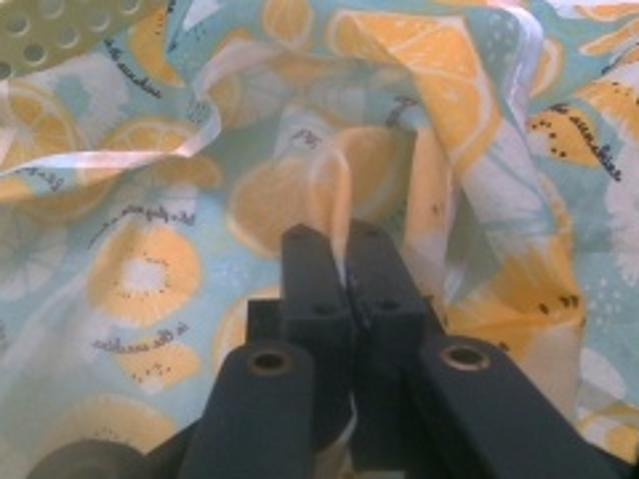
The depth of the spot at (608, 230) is 17.2 cm.
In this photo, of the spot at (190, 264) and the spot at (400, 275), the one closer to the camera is the spot at (400, 275).
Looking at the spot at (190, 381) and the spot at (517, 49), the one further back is the spot at (190, 381).
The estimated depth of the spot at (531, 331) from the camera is 12.6 cm.
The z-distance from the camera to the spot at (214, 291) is 22.0 cm.
